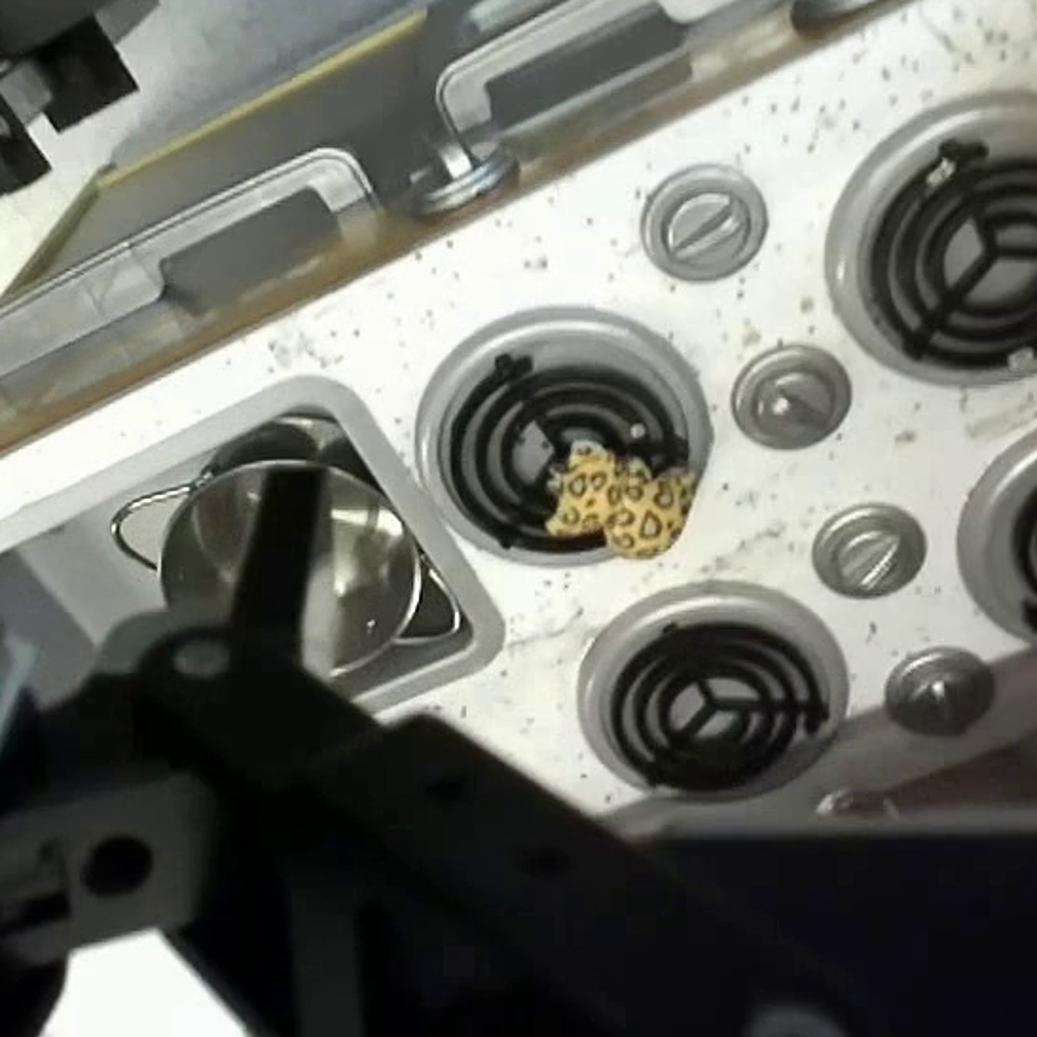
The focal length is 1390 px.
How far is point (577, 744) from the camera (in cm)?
71.7
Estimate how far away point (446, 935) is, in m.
0.08
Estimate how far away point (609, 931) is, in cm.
7.6
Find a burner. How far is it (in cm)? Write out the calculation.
Position in the image: (1000, 205)
Endpoints: (990, 97), (990, 382)
Span in the image = 382 − 97 = 285 px
Physical span ≈ 12.4 cm
Depth = focal length × physical span ÷ span in the image = 1390 × 12.4 ÷ 285 = 60.5 cm
